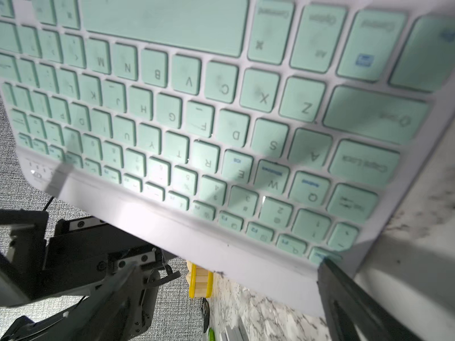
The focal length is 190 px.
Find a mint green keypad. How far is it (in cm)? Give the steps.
Location: (364, 164)
Endpoints: (359, 182), (368, 145)
Size in pixels = sqrt((368 - 359)**2 + (182 - 145)**2) = 38 px
Actual size ~ 1.4 cm
Distance = focal length * actual size / size in pixels = 190 * 1.4 / 38 = 7.0 cm
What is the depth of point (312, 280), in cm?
9.9
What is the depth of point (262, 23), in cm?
6.9
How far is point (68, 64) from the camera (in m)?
0.107
